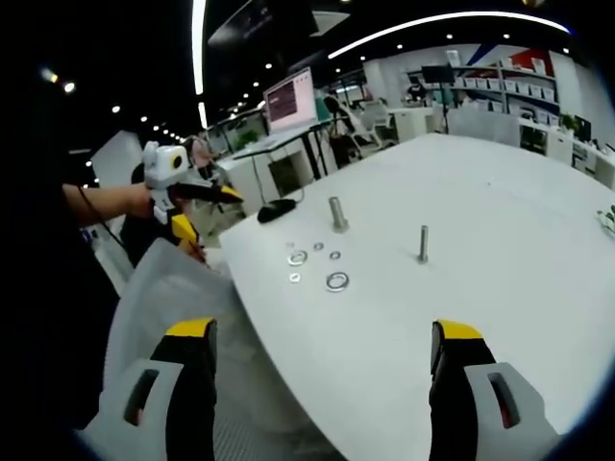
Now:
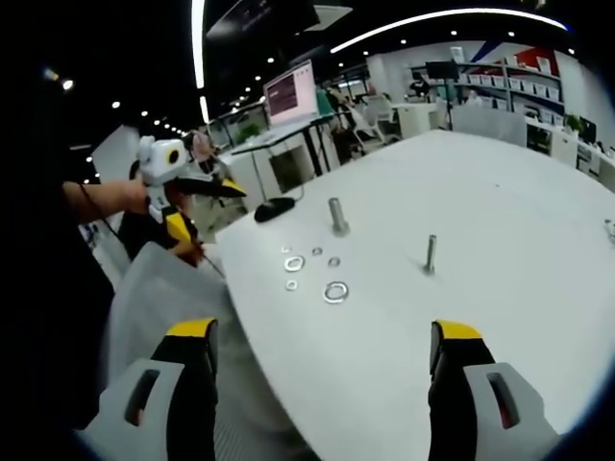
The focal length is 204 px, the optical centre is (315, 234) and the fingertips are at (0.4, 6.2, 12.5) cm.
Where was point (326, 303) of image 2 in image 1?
[328, 292]
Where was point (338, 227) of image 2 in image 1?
[338, 224]
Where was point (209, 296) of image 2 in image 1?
[216, 292]
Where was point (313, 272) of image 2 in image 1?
[315, 265]
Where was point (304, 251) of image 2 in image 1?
[306, 246]
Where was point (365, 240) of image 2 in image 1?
[364, 236]
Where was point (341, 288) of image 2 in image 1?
[342, 278]
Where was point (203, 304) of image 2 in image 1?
[208, 303]
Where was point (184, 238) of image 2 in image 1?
[190, 237]
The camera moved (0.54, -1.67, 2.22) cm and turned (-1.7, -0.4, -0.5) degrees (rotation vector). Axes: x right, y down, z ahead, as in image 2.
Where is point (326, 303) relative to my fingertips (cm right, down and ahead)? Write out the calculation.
In image 1: (328, 292)
Lens distortion: too large to triangulate
Estimated depth ≈ 25.8 cm
Right of the camera ≈ 1.4 cm
Down from the camera ≈ 9.1 cm
From the fingertips = (right, down, depth) − fingertips = (1.4, 9.1, 25.8) − (0.4, 6.2, 12.5) = (1.0, 2.9, 13.3) cm
Is that point where the fingertips would close? no
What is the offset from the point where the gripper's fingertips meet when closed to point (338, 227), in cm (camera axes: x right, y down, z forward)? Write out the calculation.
In image 1: (338, 224)
Lens distortion: small
Without the rotation = (338, 224) rotated by (1.7, 0.4, 0.5) degrees = (340, 218)
Shift in y = 218 − 227 = -9 px, too small to triangulate
Estimated depth ≈ 35.8 cm
Right of the camera = (x − centre x) × depth ÷ focal length = (338 − 315) × 35.8 ÷ 204 = 4.0 cm
Down from the camera = (y − centre y) × depth ÷ focal length = (227 − 234) × 35.8 ÷ 204 = -1.2 cm
From the fingertips = (right, down, depth) − fingertips = (4.0, -1.2, 35.8) − (0.4, 6.2, 12.5) = (3.6, -7.4, 23.3) cm
Is that point where the fingertips would close? no
